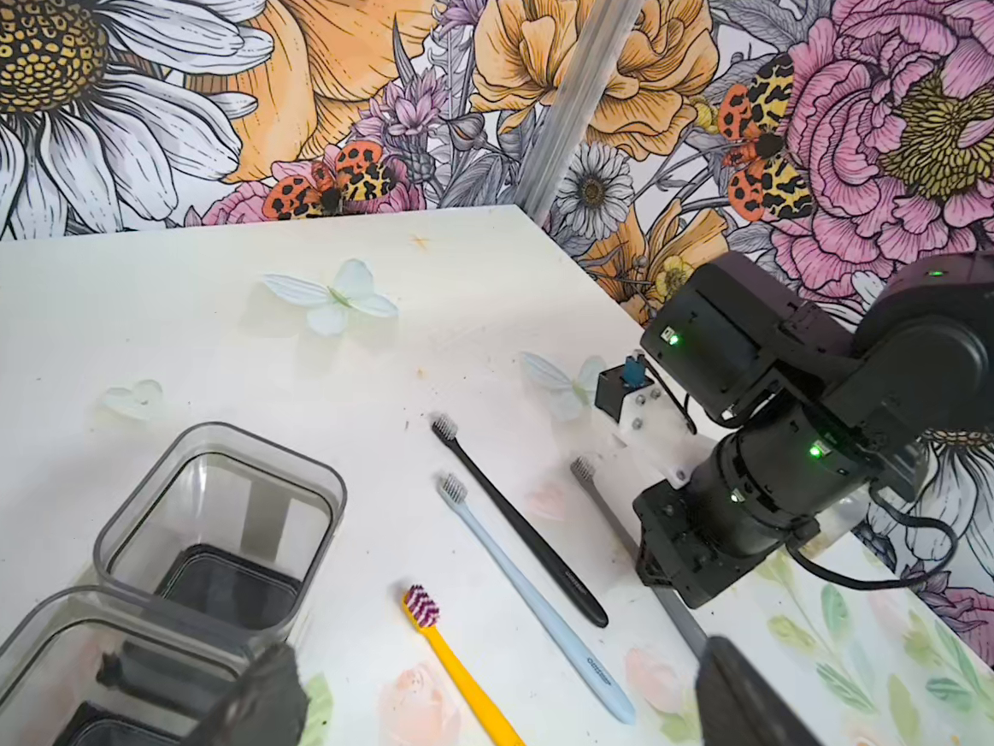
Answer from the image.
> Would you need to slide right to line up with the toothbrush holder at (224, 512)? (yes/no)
no
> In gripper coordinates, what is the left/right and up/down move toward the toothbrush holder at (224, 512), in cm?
The gripper should go 14.0 cm left and 11.0 cm down.
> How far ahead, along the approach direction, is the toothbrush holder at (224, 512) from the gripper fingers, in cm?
16.2 cm ahead.
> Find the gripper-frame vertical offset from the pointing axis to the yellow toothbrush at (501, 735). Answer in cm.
The gripper should go 23.0 cm down.
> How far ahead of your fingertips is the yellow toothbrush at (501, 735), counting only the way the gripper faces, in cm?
I'd say 13.0 cm.
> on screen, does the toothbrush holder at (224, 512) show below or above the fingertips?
The toothbrush holder at (224, 512) appears above the fingertips in the shot.
